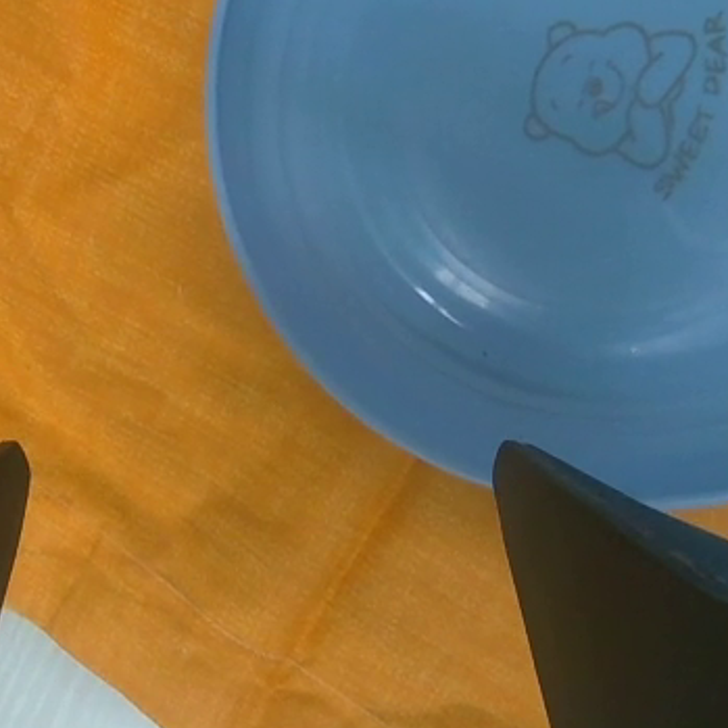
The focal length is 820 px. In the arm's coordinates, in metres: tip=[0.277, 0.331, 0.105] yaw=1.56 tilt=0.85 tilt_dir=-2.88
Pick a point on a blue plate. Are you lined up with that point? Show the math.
Blue plate: at (566, 119)
Where the gripper would land if it went straight down: (347, 402)
Gap right in the image ~ 0.057 m
Gap up in the image ~ 0.075 m
Image right, in the arm's axes = (cos(yaw), sin(yaw)) = (cos(1.56), sin(1.56)) = (0.011, 1.000)
Image up, in the arm's axes = (-sin(yaw), cos(yaw)) = (-1.000, 0.011)
Move = gap right * image right + gap up * image up = 0.057 * (0.011, 1.000) + 0.075 * (-1.000, 0.011) = (-0.074, 0.058) m
Goal = tip + move = (0.277, 0.331) + (-0.074, 0.058) = (0.203, 0.389) m
Length of the move = sqrt((-0.074)**2 + 0.058**2) = 0.094 m
Lined up (within 0.02 m)? 0.094 >= 0.02, so no
